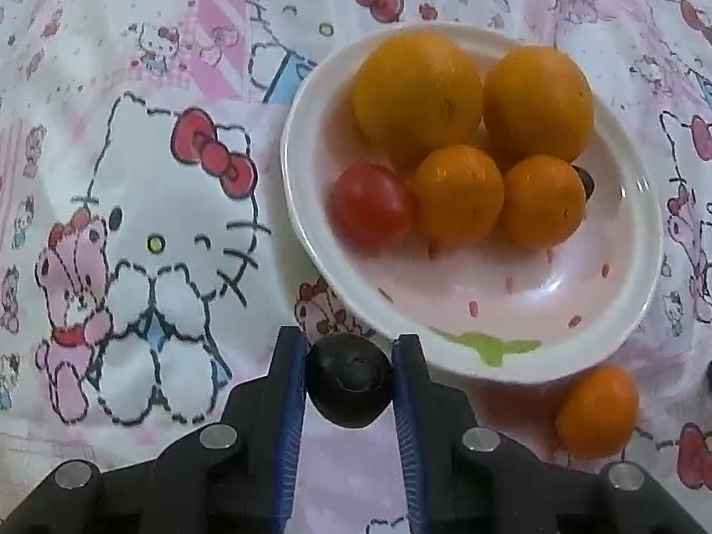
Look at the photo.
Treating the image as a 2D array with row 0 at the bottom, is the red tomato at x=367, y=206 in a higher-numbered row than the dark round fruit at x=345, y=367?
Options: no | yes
yes
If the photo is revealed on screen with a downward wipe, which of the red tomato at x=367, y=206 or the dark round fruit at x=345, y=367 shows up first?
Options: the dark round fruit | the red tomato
the red tomato
